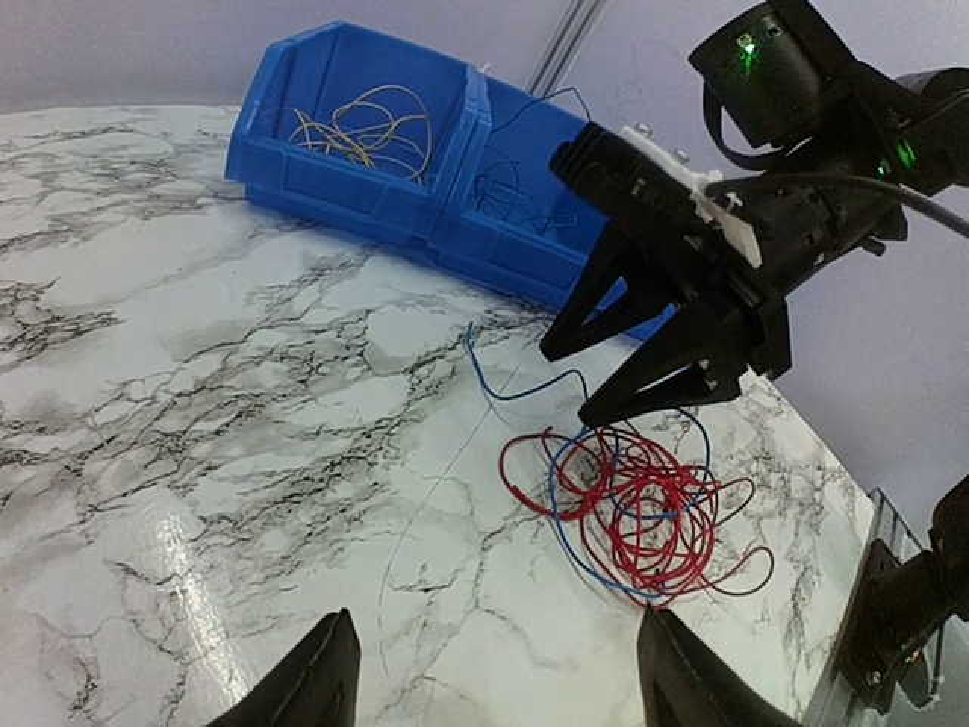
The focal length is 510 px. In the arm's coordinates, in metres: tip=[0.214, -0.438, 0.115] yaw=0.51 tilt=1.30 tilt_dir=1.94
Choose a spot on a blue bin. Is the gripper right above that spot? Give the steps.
Blue bin: at (391, 203)
Spot straight below the gripper: (375, 710)
Error right in the image: about -0.048 m, ignoring height (the point only appears right of the landing spot because of the viewpoint)
Error up in the image: about 0.281 m
Image right, in the arm's axes = (cos(yaw), sin(yaw)) = (cos(0.51), sin(0.51)) = (0.873, 0.488)
Image up, in the arm's axes = (-sin(yaw), cos(yaw)) = (-0.488, 0.873)
Move = error right * image right + error up * image up = -0.048 * (0.873, 0.488) + 0.281 * (-0.488, 0.873) = (-0.179, 0.222) m
New position = tip + move = (0.214, -0.438) + (-0.179, 0.222) = (0.035, -0.216) m
Distance to move = sqrt((-0.179)^2 + 0.222^2) = 0.285 m
Lined up (within 0.02 m)? 0.285 >= 0.02, so no
